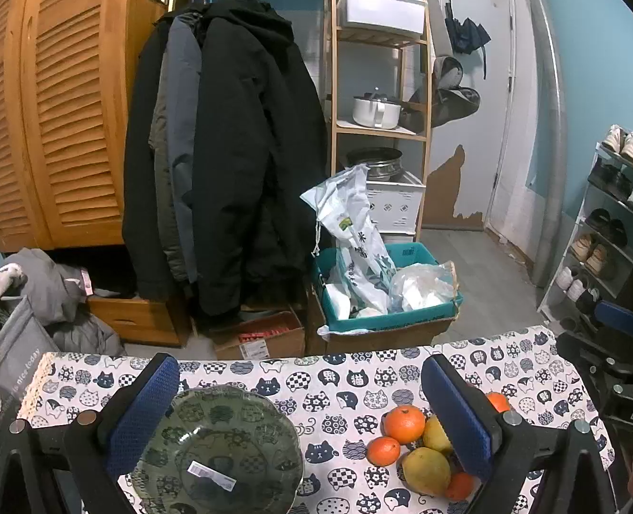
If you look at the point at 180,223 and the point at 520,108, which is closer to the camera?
the point at 180,223

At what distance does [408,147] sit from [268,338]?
88.1 cm

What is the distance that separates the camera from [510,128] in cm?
148.3

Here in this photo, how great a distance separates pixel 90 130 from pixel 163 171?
0.275 meters

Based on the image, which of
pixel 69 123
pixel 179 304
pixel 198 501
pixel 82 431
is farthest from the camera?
pixel 179 304

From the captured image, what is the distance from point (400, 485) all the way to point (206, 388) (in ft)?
1.065

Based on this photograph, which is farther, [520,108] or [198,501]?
[520,108]

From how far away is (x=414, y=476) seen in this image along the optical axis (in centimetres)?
28.8

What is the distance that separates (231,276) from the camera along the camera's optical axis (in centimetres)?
64.6

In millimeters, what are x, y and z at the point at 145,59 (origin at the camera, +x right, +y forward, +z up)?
(-378, 467, 459)

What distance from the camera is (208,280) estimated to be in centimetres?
61.4

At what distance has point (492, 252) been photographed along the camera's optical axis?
1646 mm

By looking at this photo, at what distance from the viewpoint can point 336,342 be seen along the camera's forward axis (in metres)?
0.651

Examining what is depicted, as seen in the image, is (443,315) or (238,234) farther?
(443,315)

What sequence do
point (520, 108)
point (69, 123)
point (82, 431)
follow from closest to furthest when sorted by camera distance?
point (82, 431), point (69, 123), point (520, 108)

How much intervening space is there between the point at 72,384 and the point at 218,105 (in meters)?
0.618

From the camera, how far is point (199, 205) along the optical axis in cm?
54.4

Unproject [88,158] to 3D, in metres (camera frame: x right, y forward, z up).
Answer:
(-0.573, 0.546, 0.262)

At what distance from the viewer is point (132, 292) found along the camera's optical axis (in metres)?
0.844

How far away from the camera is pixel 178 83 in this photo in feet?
1.573

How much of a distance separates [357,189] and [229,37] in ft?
1.553

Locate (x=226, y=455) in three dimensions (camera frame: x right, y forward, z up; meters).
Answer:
(-0.129, 0.343, -0.291)

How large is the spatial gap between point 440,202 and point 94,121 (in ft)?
6.081
